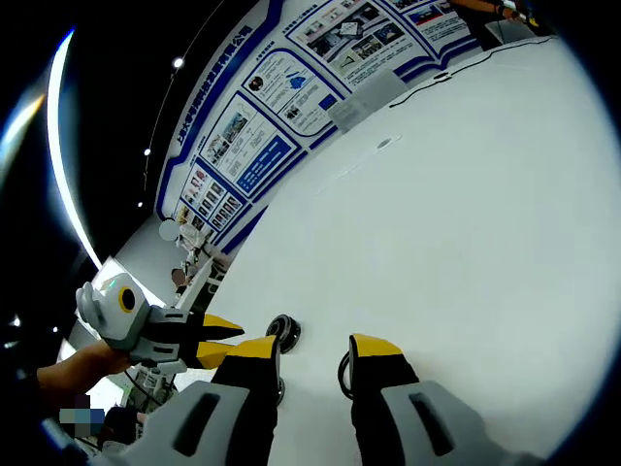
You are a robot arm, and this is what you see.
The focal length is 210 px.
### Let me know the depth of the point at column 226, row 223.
The depth is 3.3 metres.

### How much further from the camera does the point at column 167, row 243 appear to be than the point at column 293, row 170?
About 1.1 metres further away.

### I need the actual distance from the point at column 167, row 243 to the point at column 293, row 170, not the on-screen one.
They're about 3.2 metres apart.

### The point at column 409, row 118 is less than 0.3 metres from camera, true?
nope

